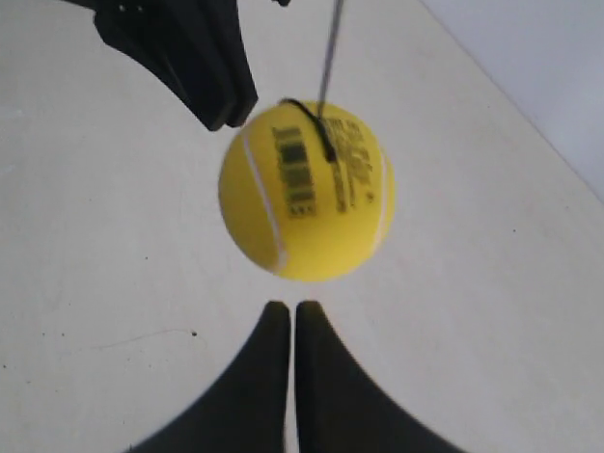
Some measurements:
> distance camera the spot at (50, 117)
I need it in millimeters.
Approximately 499 millimeters.
> Estimate depth: the spot at (246, 325). I need it in millimeters.
It's about 406 millimeters away.
> how far away is the spot at (335, 382) from the camera in this shot
I need it in millimeters.
The spot at (335, 382) sits about 81 millimeters away.
> Check if the spot at (166, 387) is closer to camera than the spot at (266, 224).
nope
